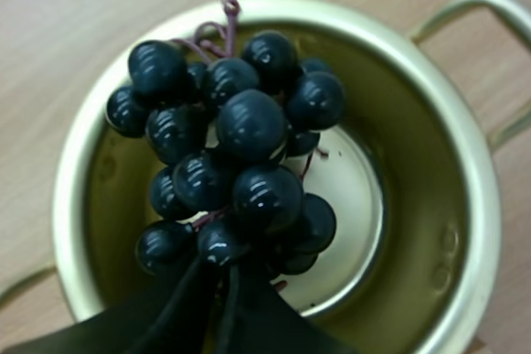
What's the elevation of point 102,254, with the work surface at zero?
6.6 cm

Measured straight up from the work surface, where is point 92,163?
7.0 cm

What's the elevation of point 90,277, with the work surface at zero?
7.3 cm

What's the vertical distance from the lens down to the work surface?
20.6 cm

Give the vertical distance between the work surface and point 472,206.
7.7 cm

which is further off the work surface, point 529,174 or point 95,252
point 95,252

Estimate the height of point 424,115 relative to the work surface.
7.0 cm

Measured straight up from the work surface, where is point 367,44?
7.5 cm

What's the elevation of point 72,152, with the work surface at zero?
7.4 cm

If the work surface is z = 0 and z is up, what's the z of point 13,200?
0.0 cm

